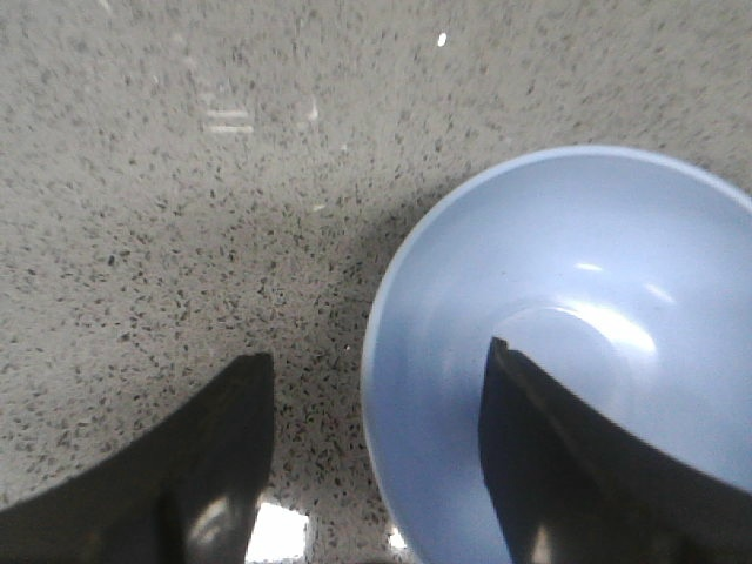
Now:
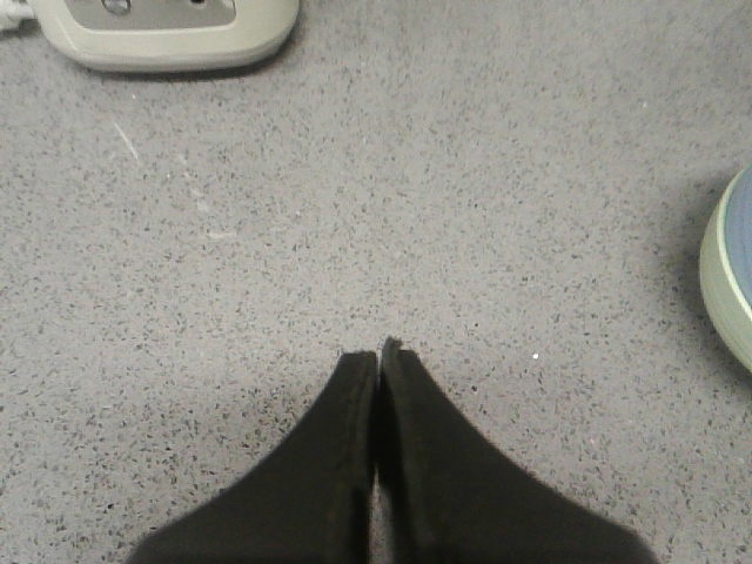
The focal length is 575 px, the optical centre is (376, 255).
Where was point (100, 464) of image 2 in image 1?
hidden
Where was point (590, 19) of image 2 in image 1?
out of view
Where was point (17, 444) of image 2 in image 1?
out of view
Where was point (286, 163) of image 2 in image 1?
[328, 67]
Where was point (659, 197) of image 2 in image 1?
out of view
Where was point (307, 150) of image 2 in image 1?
[359, 48]
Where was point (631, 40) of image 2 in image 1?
out of view
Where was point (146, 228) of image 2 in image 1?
[130, 159]
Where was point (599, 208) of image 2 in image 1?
out of view
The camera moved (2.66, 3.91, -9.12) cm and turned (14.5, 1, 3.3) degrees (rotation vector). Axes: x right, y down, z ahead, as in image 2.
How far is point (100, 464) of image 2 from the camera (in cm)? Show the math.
Same point in image 1: hidden, so can't triangulate
Depth ≈ 25.2 cm
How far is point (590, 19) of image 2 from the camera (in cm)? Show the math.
Same point in image 1: out of view, so can't triangulate
Depth ≈ 39.8 cm
